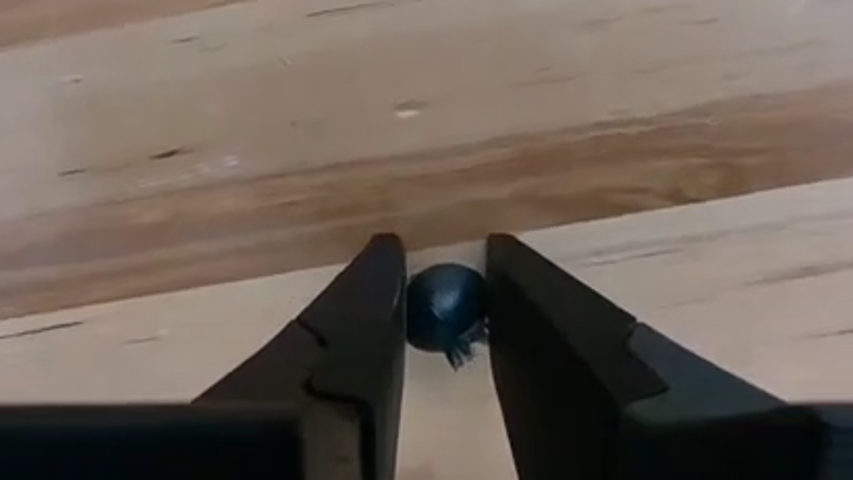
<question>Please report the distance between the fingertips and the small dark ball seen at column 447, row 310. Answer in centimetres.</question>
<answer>0.7</answer>
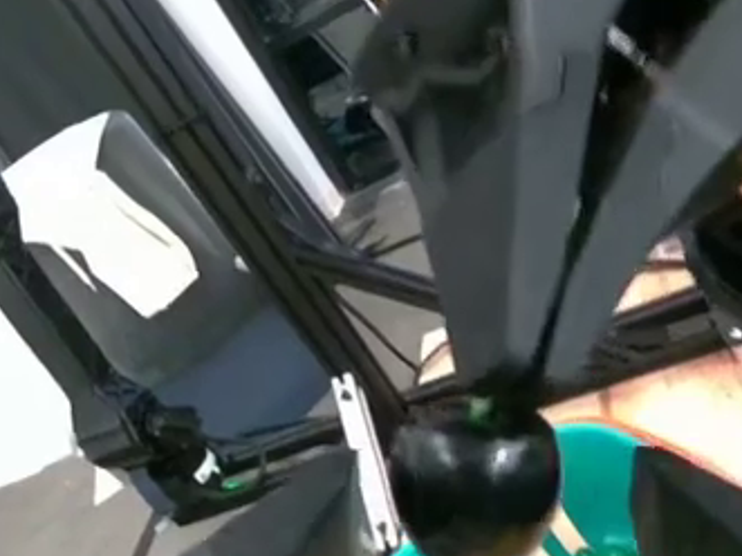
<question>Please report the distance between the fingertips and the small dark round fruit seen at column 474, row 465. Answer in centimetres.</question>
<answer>1.2</answer>
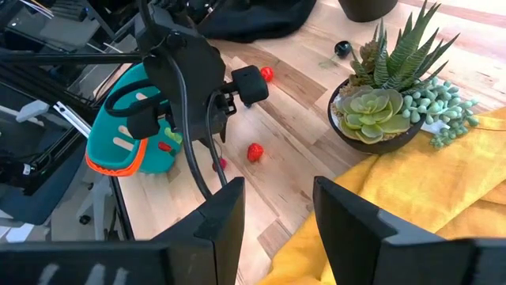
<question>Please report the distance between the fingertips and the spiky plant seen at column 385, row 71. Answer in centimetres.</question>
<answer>19.6</answer>
